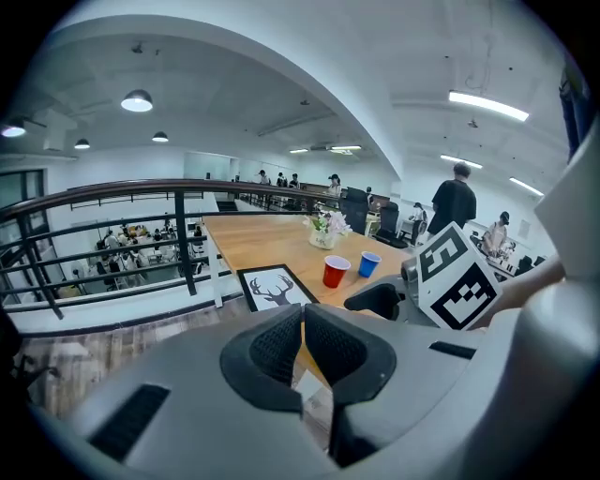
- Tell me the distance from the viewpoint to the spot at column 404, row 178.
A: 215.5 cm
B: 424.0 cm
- B
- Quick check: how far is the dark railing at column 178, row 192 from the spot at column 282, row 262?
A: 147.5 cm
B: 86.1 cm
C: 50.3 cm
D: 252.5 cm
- B
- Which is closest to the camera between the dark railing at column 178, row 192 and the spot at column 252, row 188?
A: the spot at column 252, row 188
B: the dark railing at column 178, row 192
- B
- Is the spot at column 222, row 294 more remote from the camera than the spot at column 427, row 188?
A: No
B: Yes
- A
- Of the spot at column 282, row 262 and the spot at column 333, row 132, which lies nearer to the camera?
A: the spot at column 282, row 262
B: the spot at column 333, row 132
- A
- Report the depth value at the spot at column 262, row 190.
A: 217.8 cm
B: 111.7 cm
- B
